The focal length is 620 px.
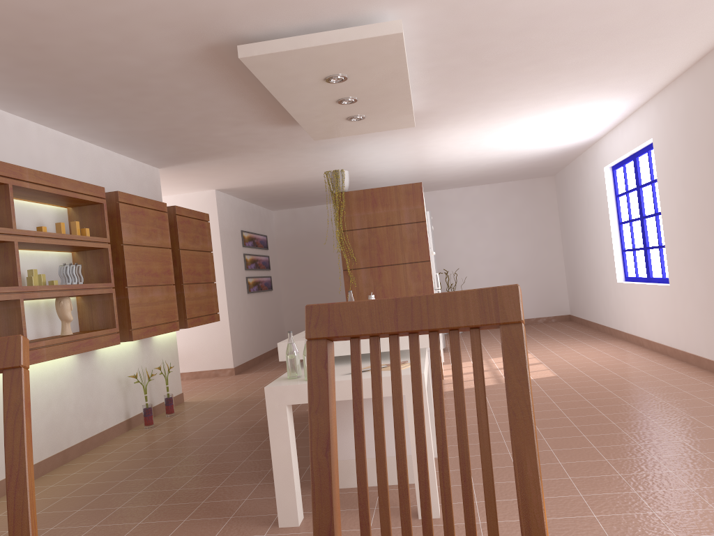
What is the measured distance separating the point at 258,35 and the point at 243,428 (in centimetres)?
302

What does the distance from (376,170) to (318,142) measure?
81.8 inches

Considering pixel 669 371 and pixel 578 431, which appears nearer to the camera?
pixel 578 431

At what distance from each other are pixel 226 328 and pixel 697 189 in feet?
18.8

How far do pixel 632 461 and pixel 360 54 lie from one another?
2.64 metres

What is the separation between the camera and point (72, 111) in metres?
4.39

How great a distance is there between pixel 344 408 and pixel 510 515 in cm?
100

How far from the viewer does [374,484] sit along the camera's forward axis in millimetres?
3259

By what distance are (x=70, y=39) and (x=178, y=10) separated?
652 millimetres

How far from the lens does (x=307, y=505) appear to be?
3.08m

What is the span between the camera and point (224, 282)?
8278 mm

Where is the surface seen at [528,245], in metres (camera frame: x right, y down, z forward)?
(2.96, -0.39, 10.71)

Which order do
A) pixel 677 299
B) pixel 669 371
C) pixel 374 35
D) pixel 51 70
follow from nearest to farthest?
pixel 374 35, pixel 51 70, pixel 669 371, pixel 677 299

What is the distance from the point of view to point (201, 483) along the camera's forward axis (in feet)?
11.9

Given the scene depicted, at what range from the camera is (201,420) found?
5.48m

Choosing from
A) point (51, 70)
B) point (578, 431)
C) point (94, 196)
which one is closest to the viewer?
point (51, 70)

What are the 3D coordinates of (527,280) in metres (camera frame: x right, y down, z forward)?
(2.95, 0.21, 10.71)

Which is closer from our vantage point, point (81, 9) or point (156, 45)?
point (81, 9)

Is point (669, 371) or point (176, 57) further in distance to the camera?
point (669, 371)

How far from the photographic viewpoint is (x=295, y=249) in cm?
1121

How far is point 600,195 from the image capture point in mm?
7955

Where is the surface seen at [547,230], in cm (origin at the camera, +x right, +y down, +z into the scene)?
(328, -64, 1067)

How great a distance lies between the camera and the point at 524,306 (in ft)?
35.1
